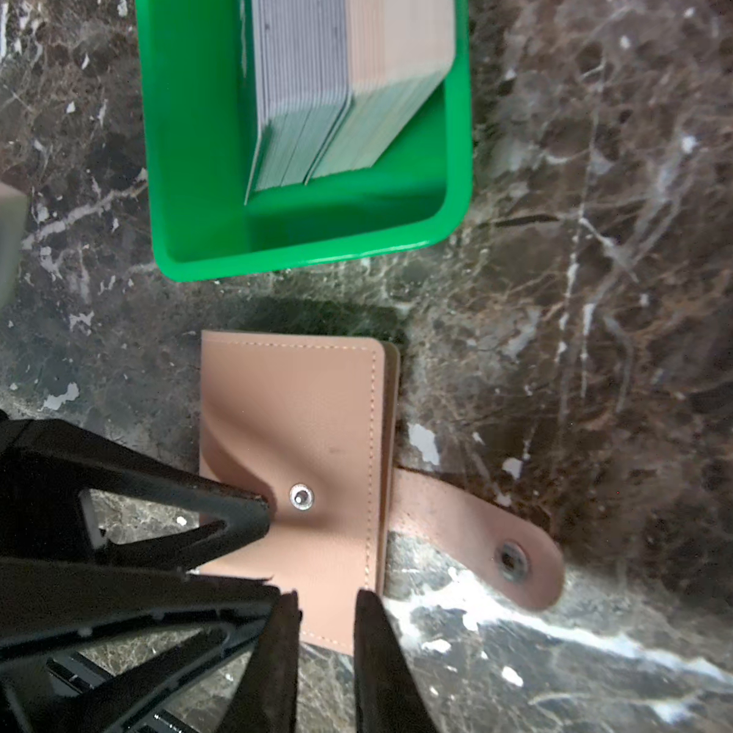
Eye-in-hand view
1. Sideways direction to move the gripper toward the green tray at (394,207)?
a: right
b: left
a: right
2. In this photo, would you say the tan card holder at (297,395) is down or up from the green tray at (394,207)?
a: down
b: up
a: down
